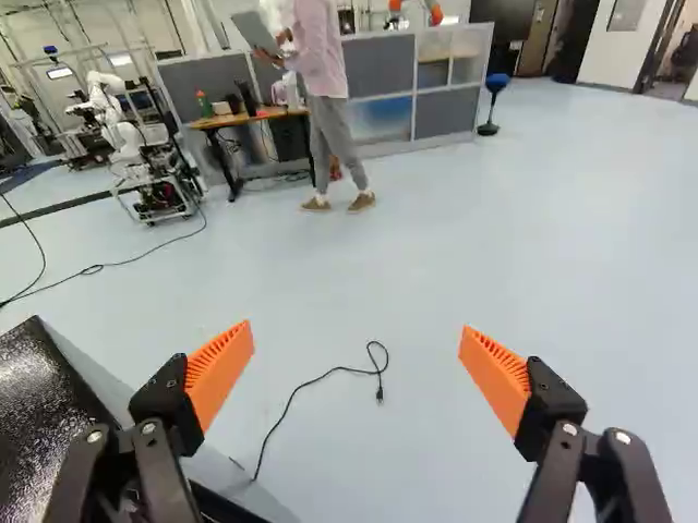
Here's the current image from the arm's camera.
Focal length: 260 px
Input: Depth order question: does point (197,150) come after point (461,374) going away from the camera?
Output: yes
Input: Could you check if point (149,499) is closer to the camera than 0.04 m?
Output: no
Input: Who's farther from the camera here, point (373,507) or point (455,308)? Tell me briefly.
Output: The farther one is point (455,308).
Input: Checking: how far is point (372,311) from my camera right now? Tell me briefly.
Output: 1.42 m or so.
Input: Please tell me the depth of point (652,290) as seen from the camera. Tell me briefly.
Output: Point (652,290) sits about 1.32 m away.
